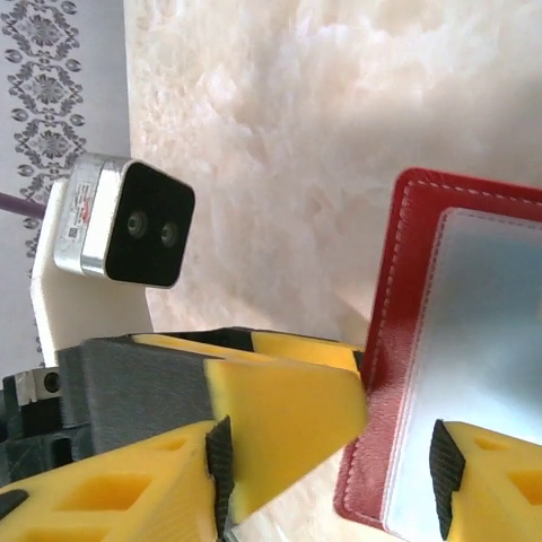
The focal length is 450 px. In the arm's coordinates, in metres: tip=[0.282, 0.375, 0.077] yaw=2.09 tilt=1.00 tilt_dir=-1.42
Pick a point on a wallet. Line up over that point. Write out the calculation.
Wallet: at (531, 315)
Spot straight below the gripper: (448, 401)
Error right in the picture ≈ 0.016 m
Error up in the picture ≈ 0.024 m
Picture right, in the arm's axes = (cos(yaw), sin(yaw)) = (cos(2.09), sin(2.09)) = (-0.496, 0.868)
Picture up, in the arm's axes = (-sin(yaw), cos(yaw)) = (-0.868, -0.496)
Move = error right * picture right + error up * picture up = 0.016 * (-0.496, 0.868) + 0.024 * (-0.868, -0.496) = (-0.029, 0.002) m
New position = tip + move = (0.282, 0.375) + (-0.029, 0.002) = (0.253, 0.377) m
Distance to move = sqrt((-0.029)^2 + 0.002^2) = 0.029 m
Already lined up (within 0.02 m)? 0.029 >= 0.02, so no
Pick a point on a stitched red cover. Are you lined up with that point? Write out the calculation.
Stitched red cover: at (426, 192)
Spot straight below the gripper: (448, 401)
Error right in the picture ≈ -0.007 m
Error up in the picture ≈ 0.052 m
Picture right, in the arm's axes = (cos(yaw), sin(yaw)) = (cos(2.09), sin(2.09)) = (-0.496, 0.868)
Picture up, in the arm's axes = (-sin(yaw), cos(yaw)) = (-0.868, -0.496)
Move = error right * picture right + error up * picture up = -0.007 * (-0.496, 0.868) + 0.052 * (-0.868, -0.496) = (-0.042, -0.032) m
New position = tip + move = (0.282, 0.375) + (-0.042, -0.032) = (0.240, 0.343) m
Distance to move = sqrt((-0.042)^2 + (-0.032)^2) = 0.053 m
Lined up (within 0.02 m)? 0.053 >= 0.02, so no
